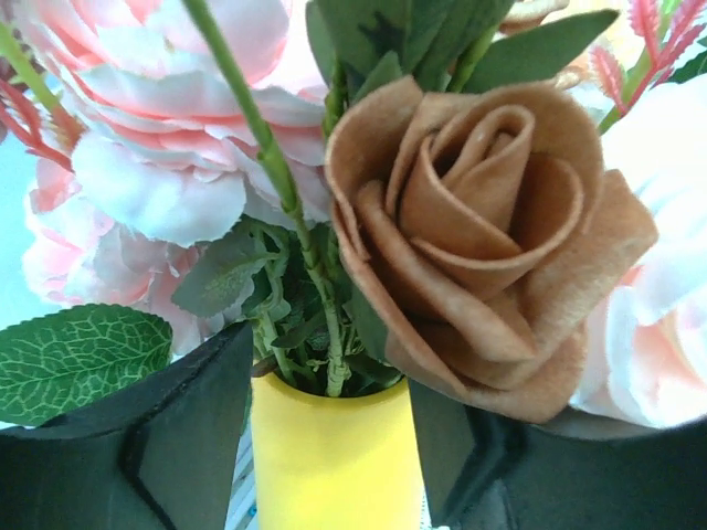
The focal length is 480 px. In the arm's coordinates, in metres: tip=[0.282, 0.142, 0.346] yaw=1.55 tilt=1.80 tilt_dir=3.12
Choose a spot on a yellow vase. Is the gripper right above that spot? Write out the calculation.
Yellow vase: at (336, 453)
Going straight down, the gripper lands at: (327, 490)
Offset right in the picture ~ 0.004 m
Offset up in the picture ~ 0.007 m
Picture right, in the arm's axes = (cos(yaw), sin(yaw)) = (cos(1.55), sin(1.55)) = (0.021, 1.000)
Picture up, in the arm's axes = (-sin(yaw), cos(yaw)) = (-1.000, 0.021)
Move = offset right * picture right + offset up * picture up = 0.004 * (0.021, 1.000) + 0.007 * (-1.000, 0.021) = (-0.007, 0.004) m
New position = tip + move = (0.282, 0.142) + (-0.007, 0.004) = (0.275, 0.146) m
Length of the move = sqrt((-0.007)**2 + 0.004**2) = 0.008 m
Lined up (within 0.02 m)? 0.008 < 0.02, so yes
